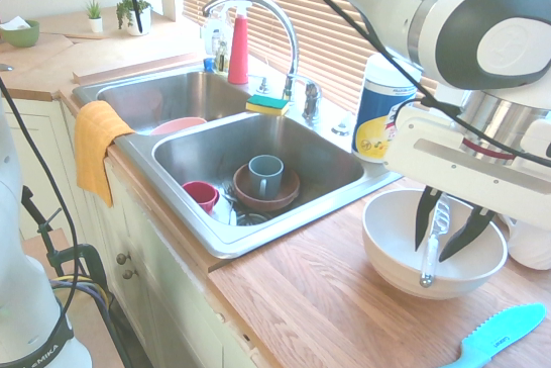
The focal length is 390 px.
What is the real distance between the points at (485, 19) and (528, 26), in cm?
3.5
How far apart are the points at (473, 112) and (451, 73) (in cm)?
9.1
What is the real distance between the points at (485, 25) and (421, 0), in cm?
6.9
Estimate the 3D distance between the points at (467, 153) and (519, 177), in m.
0.054
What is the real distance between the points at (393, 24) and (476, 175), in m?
0.190
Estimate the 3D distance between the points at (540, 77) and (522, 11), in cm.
7.0
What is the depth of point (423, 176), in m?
0.470
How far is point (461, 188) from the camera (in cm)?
45.1
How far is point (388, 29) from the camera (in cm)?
40.7
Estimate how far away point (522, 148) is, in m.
0.386
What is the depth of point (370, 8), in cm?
41.7
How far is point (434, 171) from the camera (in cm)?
46.1
